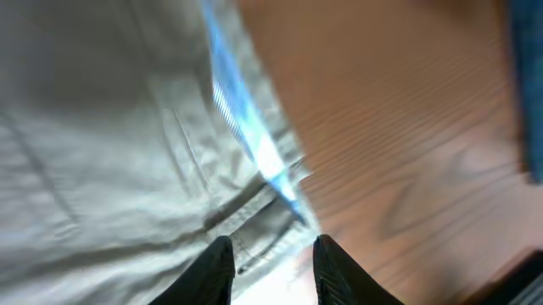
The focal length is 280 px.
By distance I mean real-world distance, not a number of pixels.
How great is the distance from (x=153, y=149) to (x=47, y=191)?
6.2cm

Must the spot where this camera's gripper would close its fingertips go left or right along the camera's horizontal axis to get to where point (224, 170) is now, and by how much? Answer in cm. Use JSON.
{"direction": "left", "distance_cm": 3.3}

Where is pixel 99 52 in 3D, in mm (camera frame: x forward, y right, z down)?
(154, -98, -57)

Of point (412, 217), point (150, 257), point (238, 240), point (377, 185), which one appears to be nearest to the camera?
point (150, 257)

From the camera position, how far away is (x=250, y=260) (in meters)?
0.212

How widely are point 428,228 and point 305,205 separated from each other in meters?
0.150

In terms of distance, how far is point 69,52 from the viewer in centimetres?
14.9

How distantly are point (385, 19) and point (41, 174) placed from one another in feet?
0.853

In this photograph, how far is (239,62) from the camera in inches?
7.22

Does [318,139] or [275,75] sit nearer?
[275,75]

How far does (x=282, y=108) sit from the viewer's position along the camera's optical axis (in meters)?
0.200

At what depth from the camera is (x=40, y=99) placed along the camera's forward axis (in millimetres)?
148

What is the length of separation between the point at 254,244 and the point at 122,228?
0.300ft

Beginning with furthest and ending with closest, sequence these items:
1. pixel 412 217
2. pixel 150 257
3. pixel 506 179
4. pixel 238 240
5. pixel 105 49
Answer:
1. pixel 506 179
2. pixel 412 217
3. pixel 238 240
4. pixel 150 257
5. pixel 105 49

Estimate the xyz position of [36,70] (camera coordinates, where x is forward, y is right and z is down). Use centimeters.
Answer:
(14.5, -12.6, -4.4)

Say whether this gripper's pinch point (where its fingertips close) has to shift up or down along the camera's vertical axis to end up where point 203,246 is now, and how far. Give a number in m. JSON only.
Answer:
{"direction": "down", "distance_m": 0.033}

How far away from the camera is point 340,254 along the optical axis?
76mm

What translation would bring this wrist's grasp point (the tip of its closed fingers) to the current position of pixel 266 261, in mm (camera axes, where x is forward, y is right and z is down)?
(122, -4, 52)

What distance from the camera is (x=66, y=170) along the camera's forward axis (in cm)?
15.8

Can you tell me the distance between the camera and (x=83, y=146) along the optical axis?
159 mm

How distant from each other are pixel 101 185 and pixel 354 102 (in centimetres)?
18.9

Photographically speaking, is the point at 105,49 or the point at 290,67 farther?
the point at 290,67

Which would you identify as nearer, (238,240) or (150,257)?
(150,257)

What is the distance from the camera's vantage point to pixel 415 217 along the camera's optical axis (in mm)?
271

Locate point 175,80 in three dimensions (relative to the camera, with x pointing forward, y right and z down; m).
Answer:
(0.171, -0.061, -0.045)

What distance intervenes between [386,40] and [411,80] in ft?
0.144

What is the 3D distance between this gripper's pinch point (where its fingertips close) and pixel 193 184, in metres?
0.106
